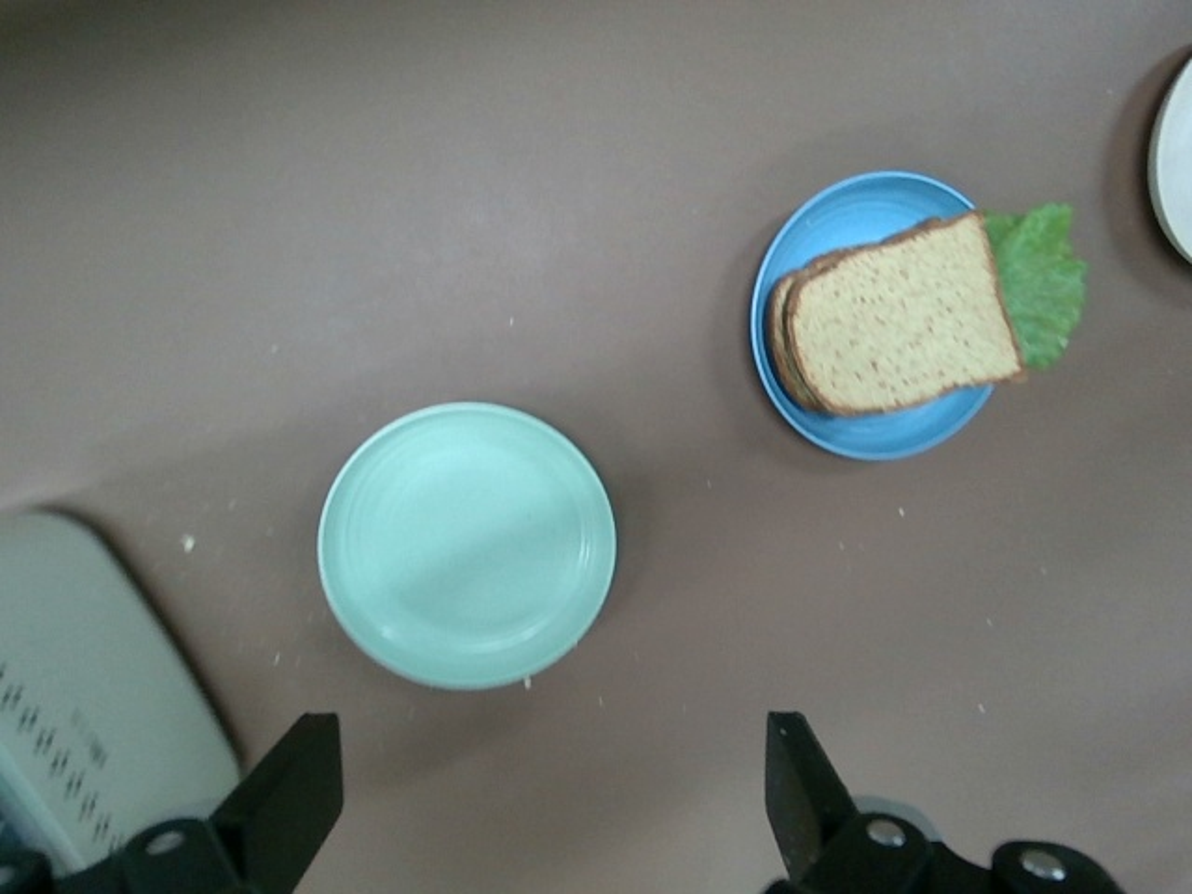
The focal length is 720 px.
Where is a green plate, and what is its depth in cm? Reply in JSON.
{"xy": [470, 531], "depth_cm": 50.1}
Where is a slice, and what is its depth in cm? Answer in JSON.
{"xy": [896, 325], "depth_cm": 47.3}
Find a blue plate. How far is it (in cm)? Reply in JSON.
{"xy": [876, 205], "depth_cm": 50.3}
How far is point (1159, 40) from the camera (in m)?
0.52
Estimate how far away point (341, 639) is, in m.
0.51
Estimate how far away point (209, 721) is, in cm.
47.8
